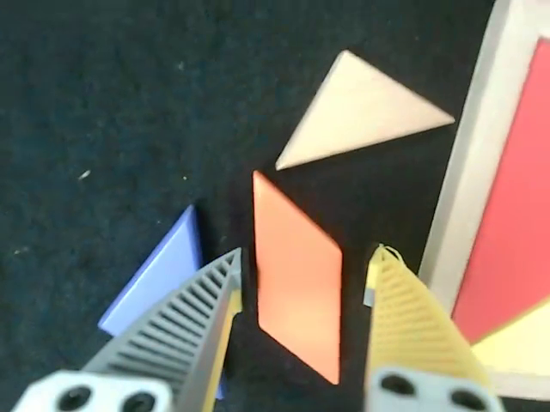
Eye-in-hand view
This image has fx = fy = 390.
<question>What's the camera's distance to the purple-blue triangle at (159, 270)? Roughly is fine.</question>
<answer>117 mm</answer>
<question>If I'm looking through this camera, how far away is the pale wooden triangle at (361, 112)? Roughly is fine.</question>
<answer>107 mm</answer>
<question>Looking at this photo, what's the depth of the orange parallelogram at (296, 275)? Roughly is fine.</question>
<answer>120 mm</answer>
